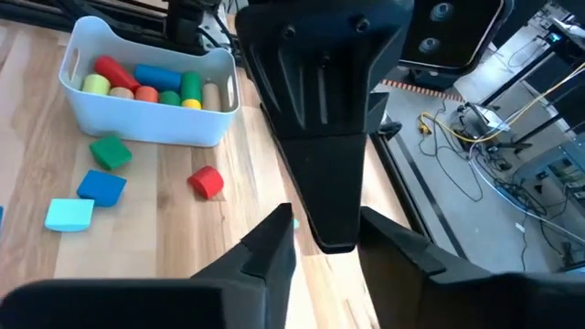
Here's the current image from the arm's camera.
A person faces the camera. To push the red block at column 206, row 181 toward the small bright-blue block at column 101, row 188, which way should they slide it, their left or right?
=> Right.
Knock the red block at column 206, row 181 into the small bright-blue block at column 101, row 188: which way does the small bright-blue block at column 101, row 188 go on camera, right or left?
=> Left.
